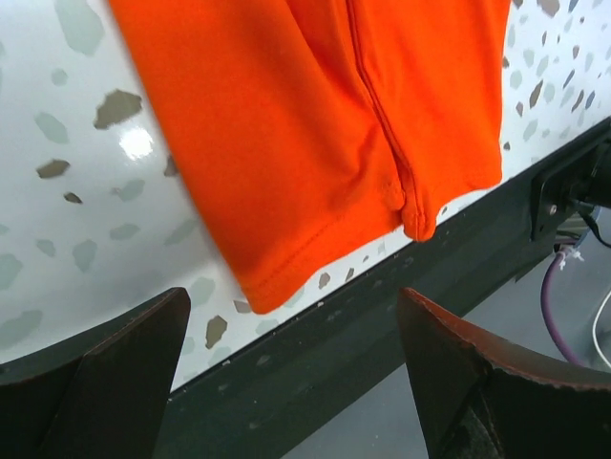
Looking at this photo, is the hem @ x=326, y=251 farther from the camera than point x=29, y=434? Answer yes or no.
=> Yes.
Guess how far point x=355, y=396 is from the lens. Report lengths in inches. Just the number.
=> 11.6
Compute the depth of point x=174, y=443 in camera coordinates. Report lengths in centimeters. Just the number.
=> 21.1
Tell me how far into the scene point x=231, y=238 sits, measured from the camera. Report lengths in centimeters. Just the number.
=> 17.8
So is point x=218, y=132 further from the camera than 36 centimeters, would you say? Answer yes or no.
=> No.
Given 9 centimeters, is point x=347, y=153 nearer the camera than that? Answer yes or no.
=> No.
